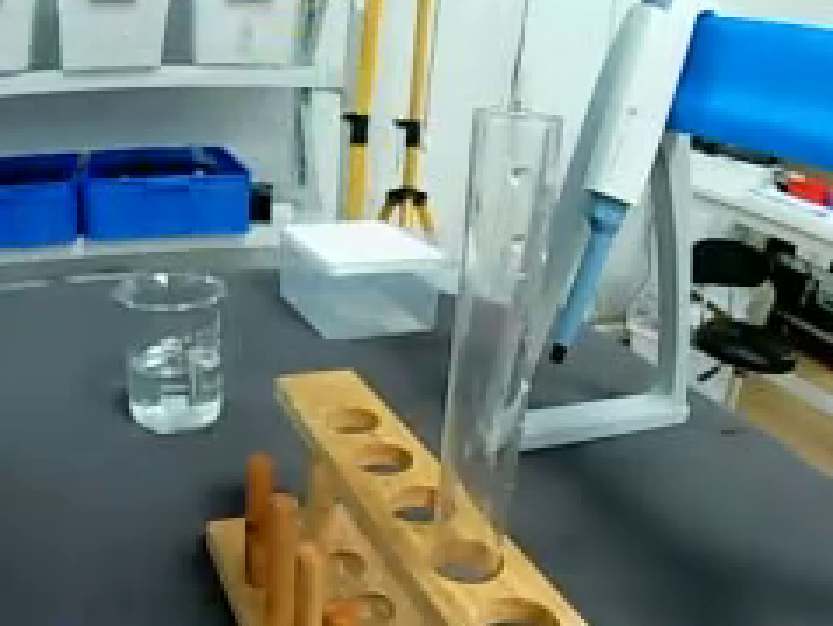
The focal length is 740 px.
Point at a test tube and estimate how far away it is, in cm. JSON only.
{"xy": [516, 145], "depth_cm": 15.4}
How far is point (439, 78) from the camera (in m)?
2.40
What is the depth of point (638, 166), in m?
0.33
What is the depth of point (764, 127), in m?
0.28
